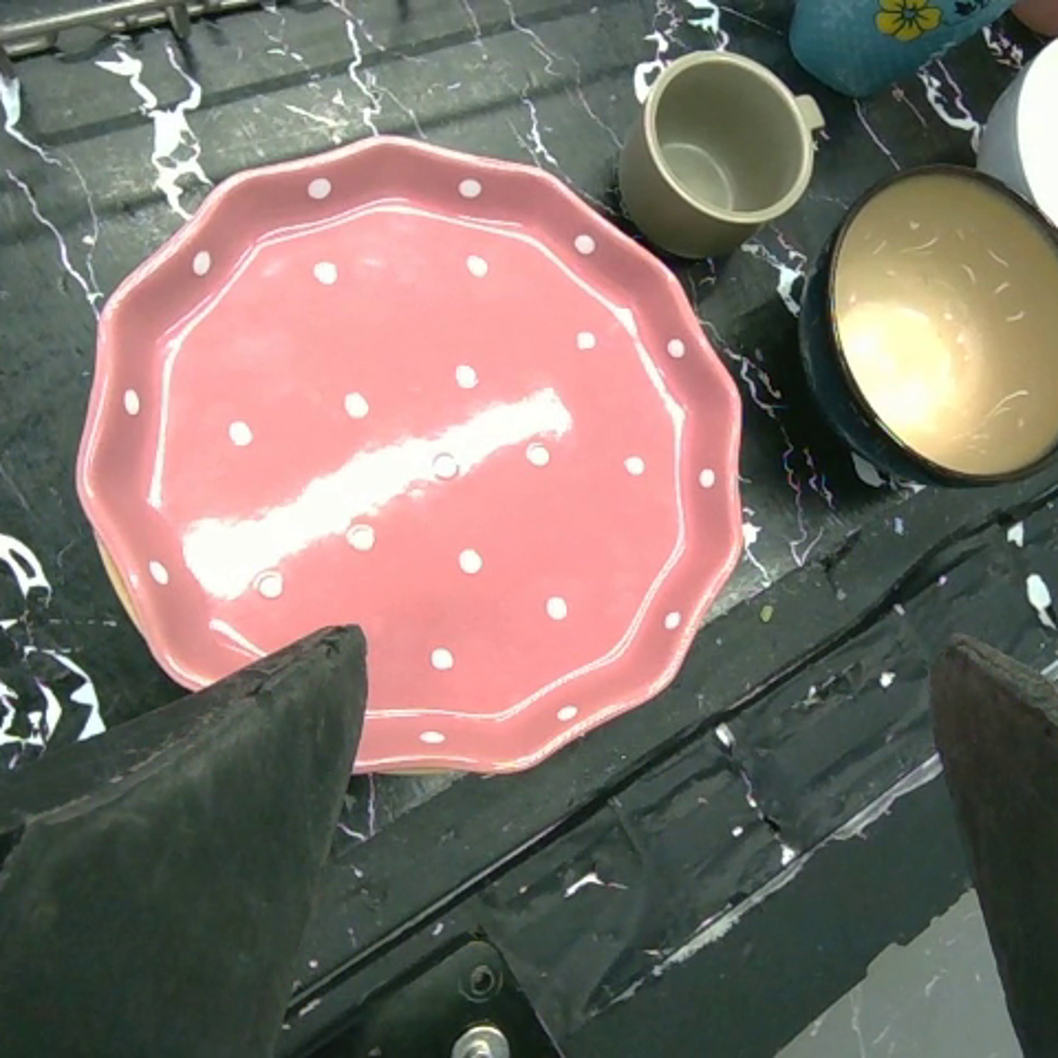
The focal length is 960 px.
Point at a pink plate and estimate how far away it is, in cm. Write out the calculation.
Pixel: (413, 419)
Endpoints: (108, 302), (711, 599)
Apparent span = sqrt((711 - 108)^2 + (599 - 302)^2) = 672 px
Physical span: about 19.4 cm
Depth = focal length * physical span / apparent span = 960 * 19.4 / 672 = 27.7 cm
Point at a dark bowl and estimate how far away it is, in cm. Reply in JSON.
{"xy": [946, 309], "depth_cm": 40.3}
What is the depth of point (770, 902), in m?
0.371
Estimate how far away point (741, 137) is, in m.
0.376
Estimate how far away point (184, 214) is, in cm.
32.8
